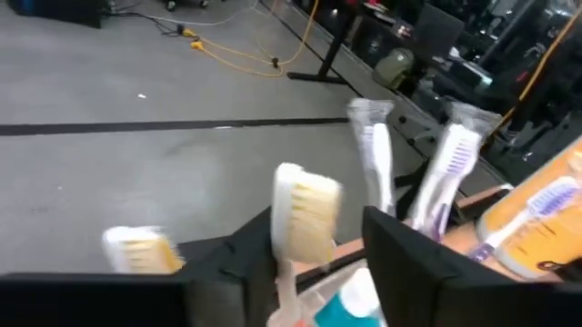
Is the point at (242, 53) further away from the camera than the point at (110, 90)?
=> Yes
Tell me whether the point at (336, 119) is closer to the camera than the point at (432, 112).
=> Yes
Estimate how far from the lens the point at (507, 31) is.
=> Somewhere near 2.68 metres.
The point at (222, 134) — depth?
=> I'd say 1.73 metres.
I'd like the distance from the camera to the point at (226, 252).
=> 0.07 metres from the camera.
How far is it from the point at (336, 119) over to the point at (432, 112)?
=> They're about 1.38 metres apart.
